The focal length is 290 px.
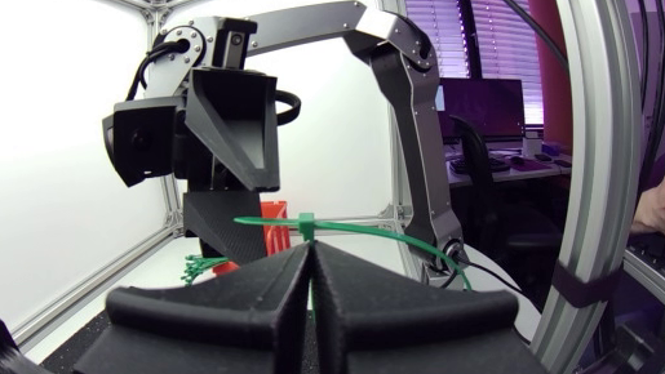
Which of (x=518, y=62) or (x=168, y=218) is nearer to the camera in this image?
(x=168, y=218)

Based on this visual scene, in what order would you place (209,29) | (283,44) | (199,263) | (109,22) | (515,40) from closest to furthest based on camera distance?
(209,29)
(283,44)
(199,263)
(109,22)
(515,40)

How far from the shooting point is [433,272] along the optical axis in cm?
41.8

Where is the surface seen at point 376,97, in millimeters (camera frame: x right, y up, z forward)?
(121, 241, 761)

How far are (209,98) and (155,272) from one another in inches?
25.92

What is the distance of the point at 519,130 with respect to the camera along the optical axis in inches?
64.65

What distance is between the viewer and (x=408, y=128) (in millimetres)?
350

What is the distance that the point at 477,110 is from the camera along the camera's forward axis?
165.6 centimetres

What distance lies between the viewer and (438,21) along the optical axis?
2.150m

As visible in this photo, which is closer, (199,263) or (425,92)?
(425,92)

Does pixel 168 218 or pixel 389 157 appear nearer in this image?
pixel 389 157

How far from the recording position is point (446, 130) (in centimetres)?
171.6

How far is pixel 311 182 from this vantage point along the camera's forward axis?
834 mm

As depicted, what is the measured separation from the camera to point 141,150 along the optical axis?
15.9 cm

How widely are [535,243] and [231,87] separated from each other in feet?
3.249

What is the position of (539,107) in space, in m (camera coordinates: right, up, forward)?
(2.049, 0.734, 2.276)

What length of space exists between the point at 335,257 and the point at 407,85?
0.286 m

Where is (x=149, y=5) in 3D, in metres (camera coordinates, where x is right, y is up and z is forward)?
(-0.574, 0.573, 0.660)

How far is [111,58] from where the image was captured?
58.1 cm

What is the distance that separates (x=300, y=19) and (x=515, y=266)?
41.09 inches

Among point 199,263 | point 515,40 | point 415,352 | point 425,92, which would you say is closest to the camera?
point 415,352

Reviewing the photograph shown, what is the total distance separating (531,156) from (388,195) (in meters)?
1.394

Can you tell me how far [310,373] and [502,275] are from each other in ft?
1.388
